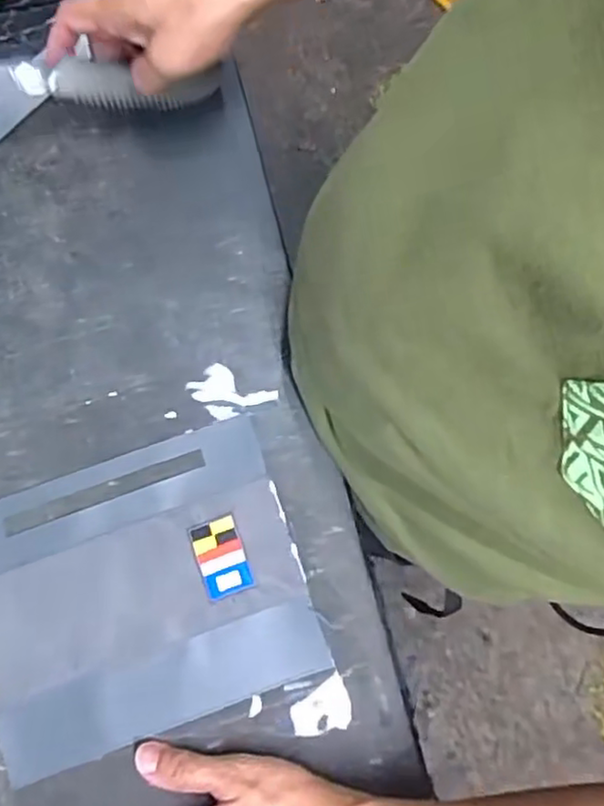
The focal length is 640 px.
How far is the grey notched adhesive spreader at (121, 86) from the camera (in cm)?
45.9
